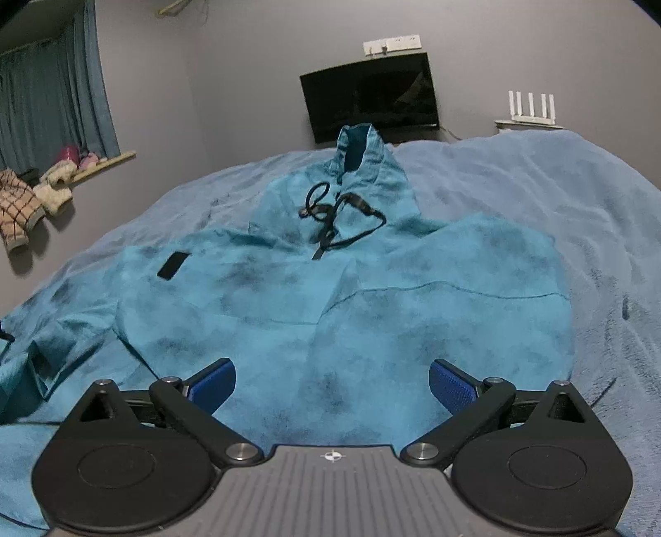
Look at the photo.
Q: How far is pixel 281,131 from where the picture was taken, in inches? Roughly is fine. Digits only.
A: 84
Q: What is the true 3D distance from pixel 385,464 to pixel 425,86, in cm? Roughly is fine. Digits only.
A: 197
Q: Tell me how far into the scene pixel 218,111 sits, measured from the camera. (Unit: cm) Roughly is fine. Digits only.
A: 222
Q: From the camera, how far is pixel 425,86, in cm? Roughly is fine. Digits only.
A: 148
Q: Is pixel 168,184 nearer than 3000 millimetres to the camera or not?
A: yes
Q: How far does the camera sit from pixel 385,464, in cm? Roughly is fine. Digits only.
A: 6
